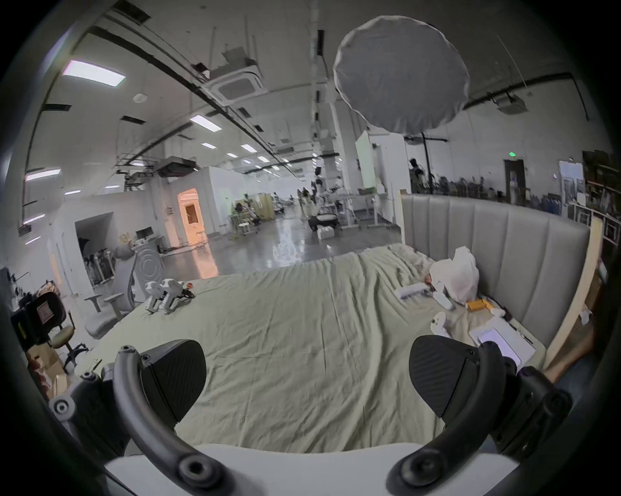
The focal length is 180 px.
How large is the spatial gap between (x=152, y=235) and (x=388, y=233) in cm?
819.3

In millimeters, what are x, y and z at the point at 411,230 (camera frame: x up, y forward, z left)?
(111, 1035, -632)

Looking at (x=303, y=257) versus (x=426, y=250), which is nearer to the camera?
(x=426, y=250)

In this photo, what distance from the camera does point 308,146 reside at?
727.1cm

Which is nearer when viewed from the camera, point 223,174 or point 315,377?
point 315,377

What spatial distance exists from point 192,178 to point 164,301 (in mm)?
7463

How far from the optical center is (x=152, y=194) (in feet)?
17.968

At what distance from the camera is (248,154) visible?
708.9 centimetres

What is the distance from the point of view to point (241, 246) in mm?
4577

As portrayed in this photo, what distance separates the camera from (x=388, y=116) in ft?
3.080

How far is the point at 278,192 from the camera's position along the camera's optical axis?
7.493 m

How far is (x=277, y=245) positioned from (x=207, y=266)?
1.589 metres

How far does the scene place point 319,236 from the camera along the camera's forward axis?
3.692m

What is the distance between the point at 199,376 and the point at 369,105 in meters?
1.388

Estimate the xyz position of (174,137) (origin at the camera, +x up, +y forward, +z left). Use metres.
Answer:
(4.592, 5.295, 5.609)

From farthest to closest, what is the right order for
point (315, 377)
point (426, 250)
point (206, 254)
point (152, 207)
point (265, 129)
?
point (265, 129) > point (152, 207) > point (206, 254) > point (426, 250) > point (315, 377)

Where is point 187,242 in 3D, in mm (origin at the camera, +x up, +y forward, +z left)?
(228, 6577, 5160)

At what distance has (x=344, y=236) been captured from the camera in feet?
11.809

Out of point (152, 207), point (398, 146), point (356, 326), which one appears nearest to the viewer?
point (356, 326)

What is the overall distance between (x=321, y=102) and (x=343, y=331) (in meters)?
7.624

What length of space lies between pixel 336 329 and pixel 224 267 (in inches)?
125.12

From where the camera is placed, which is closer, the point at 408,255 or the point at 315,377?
the point at 315,377

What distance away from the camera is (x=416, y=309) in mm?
567
